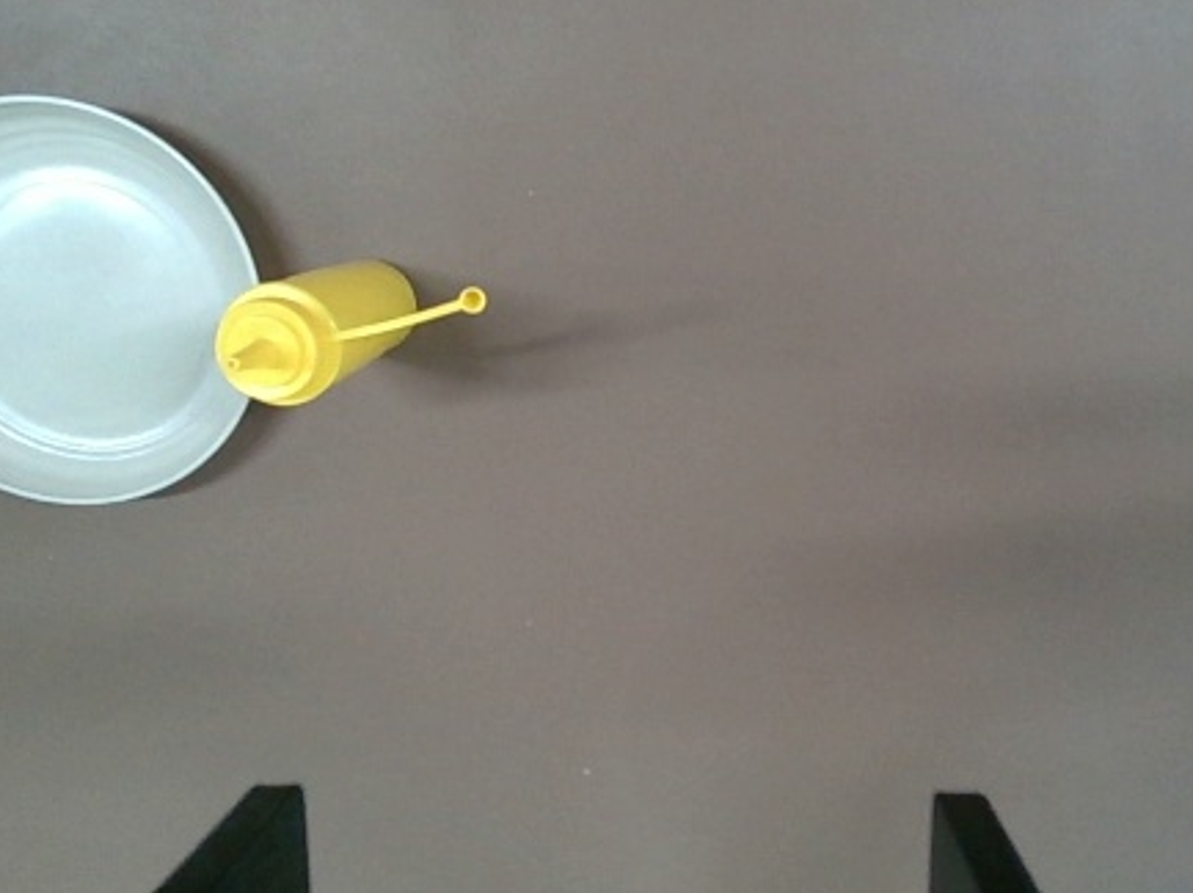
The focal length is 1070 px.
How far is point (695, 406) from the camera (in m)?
0.559
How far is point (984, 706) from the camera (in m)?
0.608
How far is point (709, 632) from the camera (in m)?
0.590
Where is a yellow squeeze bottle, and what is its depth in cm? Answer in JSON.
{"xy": [296, 334], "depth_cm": 39.7}
